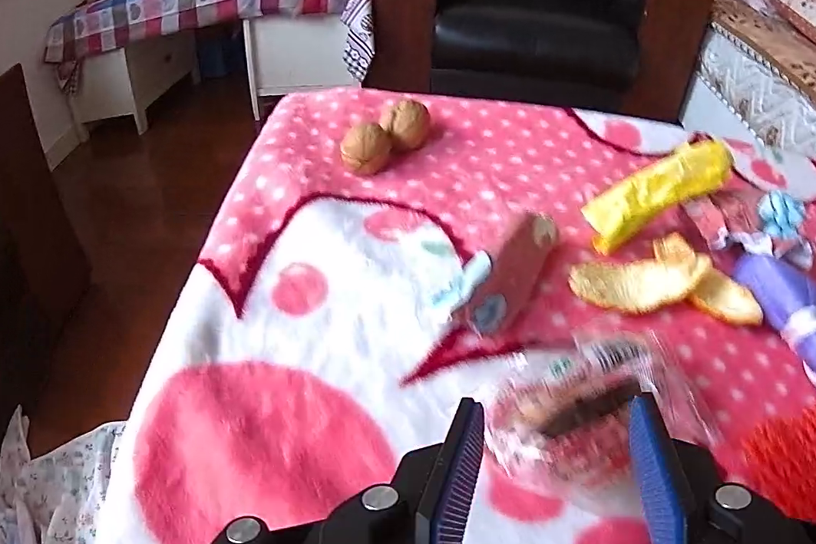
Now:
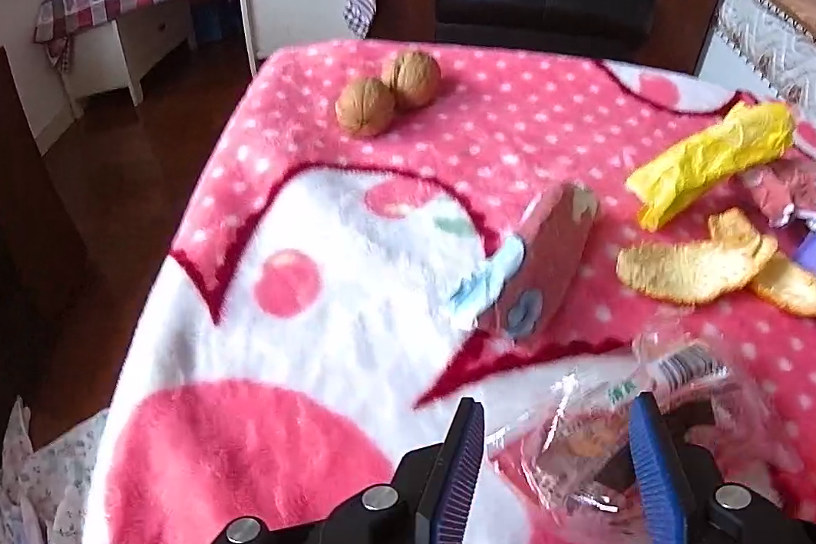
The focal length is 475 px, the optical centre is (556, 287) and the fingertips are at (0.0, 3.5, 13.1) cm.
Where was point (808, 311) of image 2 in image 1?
[742, 319]
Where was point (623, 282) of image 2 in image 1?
[575, 294]
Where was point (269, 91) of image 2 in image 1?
[282, 130]
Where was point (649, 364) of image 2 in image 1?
[585, 348]
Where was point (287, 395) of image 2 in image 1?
[296, 374]
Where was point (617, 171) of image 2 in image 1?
[579, 205]
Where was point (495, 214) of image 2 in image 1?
[472, 239]
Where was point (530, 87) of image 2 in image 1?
[508, 133]
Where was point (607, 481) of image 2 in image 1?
[548, 435]
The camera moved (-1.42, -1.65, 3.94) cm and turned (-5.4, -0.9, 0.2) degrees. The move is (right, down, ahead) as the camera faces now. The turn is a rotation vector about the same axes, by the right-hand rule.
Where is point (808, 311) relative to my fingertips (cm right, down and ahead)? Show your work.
Match in image 1: (742, 319)
Lens distortion: too large to triangulate
Depth by eye ≈ 19.1 cm
Right of the camera ≈ 11.3 cm
Down from the camera ≈ 1.1 cm
Offset = (right, down, depth) - fingertips = (11.3, 1.1, 19.1) - (0.0, 3.5, 13.1) = (11.3, -2.4, 6.0) cm
If I closed now, would that point be between the fingertips? no
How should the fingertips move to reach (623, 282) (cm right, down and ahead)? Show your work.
Match in image 1: (575, 294)
Lens distortion: small
Corrected for the turn = (575, 294) rotated by (5.4, 0.9, -0.2) degrees = (582, 249)
Shift in x = 582 - 623 = -41 px
Pixels from centre = 582 - 556 = 26 px
Depth = (focal length × move right - pixels from centre × move ahead) / shift = (475 × (-1.42) - 26 × 3.94) / (-41) = (-674.5 - 102.44) / (-41) = -776.94 / (-41) = 18.9 cm
Right of the camera = (x - centre x) × depth / focal length = (623 - 556) × 18.9 / 475 = 2.7 cm
Down from the camera = (y - centre y) × depth / focal length = (282 - 287) × 18.9 / 475 = -0.2 cm
Offset = (right, down, depth) - fingertips = (2.7, -0.2, 18.9) - (0.0, 3.5, 13.1) = (2.7, -3.7, 5.8) cm
If I closed now, would that point be between the fingertips? no
